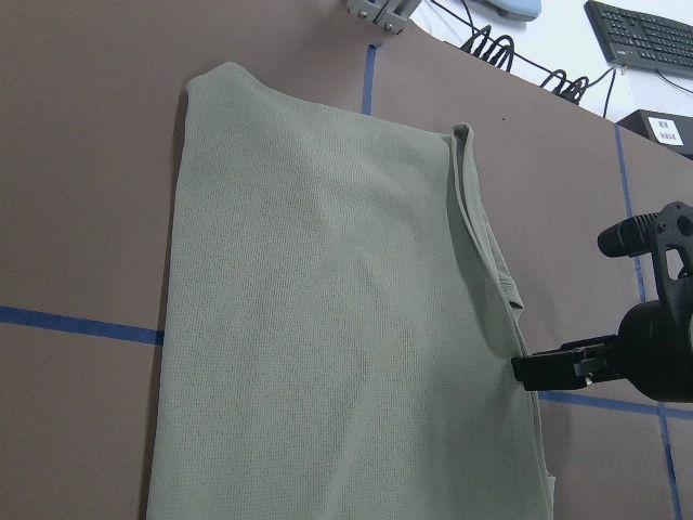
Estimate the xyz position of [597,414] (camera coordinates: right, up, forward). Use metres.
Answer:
(0.260, -0.157, 0.523)

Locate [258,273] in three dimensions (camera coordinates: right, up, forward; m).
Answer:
(-0.070, -0.008, 0.399)

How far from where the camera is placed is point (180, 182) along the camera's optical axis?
395 millimetres

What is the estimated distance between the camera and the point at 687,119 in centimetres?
88.2

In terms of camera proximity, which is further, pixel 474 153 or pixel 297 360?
pixel 474 153

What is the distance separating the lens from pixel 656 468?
53.9cm

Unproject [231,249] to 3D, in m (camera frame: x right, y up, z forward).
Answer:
(-0.091, 0.010, 0.396)

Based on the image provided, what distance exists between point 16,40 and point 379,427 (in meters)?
0.406

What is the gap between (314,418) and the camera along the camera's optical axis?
384mm

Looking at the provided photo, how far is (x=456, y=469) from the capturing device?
0.425m

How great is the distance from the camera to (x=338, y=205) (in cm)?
45.7

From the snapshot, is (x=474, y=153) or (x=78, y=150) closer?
(x=78, y=150)

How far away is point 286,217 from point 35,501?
260 millimetres

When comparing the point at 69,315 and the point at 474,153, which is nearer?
the point at 69,315

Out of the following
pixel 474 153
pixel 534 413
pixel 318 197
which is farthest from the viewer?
pixel 474 153

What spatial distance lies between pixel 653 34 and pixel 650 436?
0.889 metres

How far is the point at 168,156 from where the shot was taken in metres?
0.400

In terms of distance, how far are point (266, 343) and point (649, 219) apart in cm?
29.6

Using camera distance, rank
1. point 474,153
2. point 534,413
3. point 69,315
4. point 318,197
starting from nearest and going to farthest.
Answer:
1. point 69,315
2. point 318,197
3. point 534,413
4. point 474,153

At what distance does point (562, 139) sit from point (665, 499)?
43.2cm

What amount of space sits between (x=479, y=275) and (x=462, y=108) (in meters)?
0.204

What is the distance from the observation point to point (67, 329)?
0.330 m

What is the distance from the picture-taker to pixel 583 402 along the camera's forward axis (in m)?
0.520
